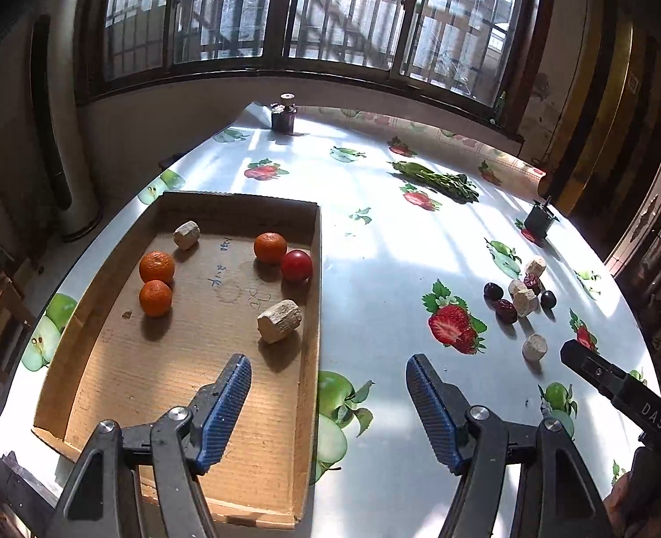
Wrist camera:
Query: At what distance from the camera does point (326,125) appear?
Result: It's roughly 0.649 m from the lens.
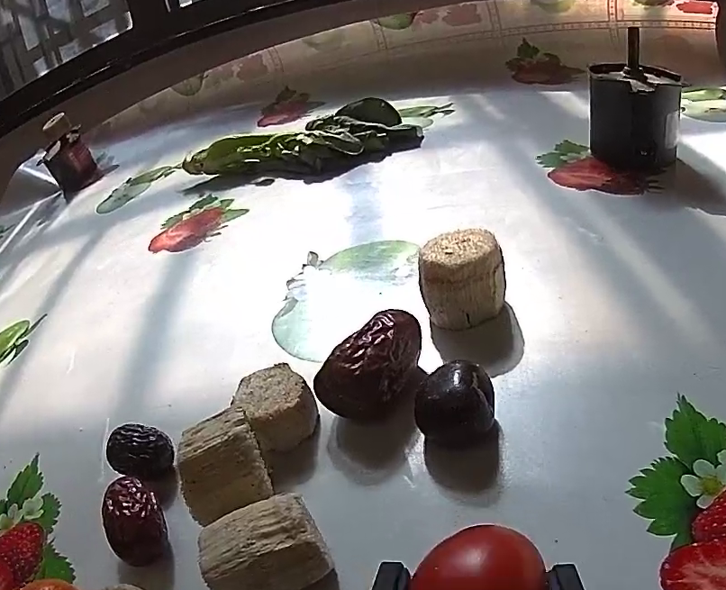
Query: At what distance from the camera does point (437,230) appear?
Result: It's roughly 0.284 m from the lens.
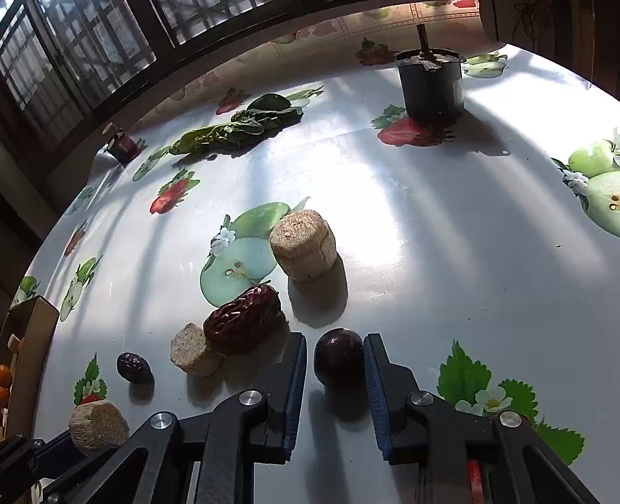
Query: At what distance from the camera does point (237,138) appear?
Result: It's roughly 0.314 m from the lens.
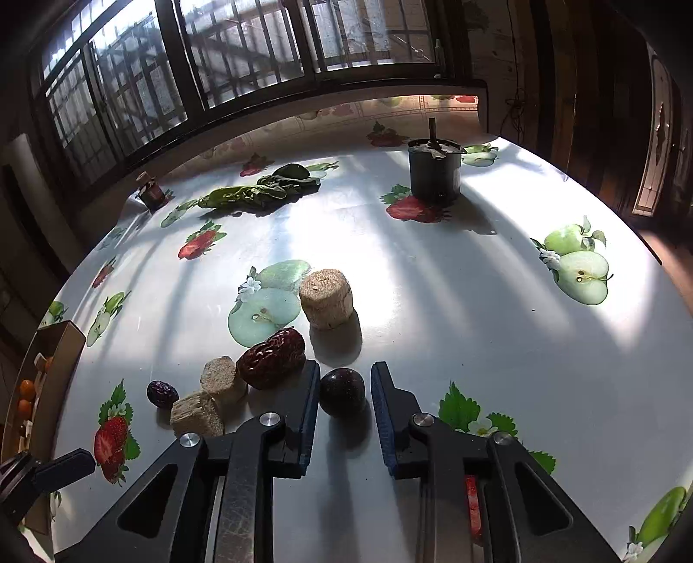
Query: At what distance from the camera does point (526,120) appear?
Result: It's roughly 0.821 m from the lens.
